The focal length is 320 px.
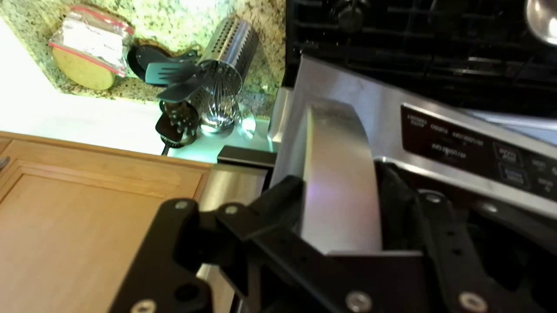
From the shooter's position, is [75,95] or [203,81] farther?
[75,95]

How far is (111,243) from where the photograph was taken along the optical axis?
45.6cm

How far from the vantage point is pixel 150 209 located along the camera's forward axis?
0.484 metres

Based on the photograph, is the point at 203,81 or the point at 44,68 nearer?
the point at 203,81

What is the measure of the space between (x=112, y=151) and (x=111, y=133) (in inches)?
19.76

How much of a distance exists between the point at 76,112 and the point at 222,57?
0.591 metres

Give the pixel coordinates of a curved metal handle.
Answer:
[339,144]

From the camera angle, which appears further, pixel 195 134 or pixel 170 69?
pixel 195 134

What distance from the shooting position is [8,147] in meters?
0.529

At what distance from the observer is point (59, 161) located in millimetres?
515

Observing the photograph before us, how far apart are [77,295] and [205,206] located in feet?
0.694

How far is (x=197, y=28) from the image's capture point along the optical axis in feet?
2.935

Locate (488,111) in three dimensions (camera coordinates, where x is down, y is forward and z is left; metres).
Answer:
(-0.116, 0.804, -0.524)

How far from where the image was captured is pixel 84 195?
1.626ft

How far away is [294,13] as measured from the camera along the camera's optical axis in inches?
30.74

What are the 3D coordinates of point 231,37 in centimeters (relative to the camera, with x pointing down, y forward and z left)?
(-30.2, 80.5, 12.4)

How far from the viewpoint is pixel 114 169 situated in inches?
20.05

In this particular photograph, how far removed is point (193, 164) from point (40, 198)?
9.31 inches
